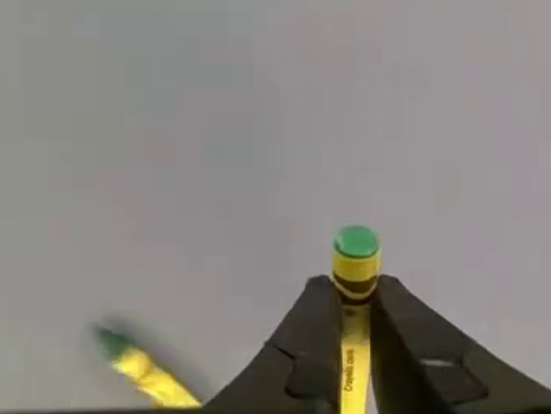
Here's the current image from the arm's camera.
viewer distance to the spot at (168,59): 140 millimetres
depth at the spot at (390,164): 161 millimetres
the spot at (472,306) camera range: 185 millimetres
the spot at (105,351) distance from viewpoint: 167 millimetres
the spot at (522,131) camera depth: 165 millimetres
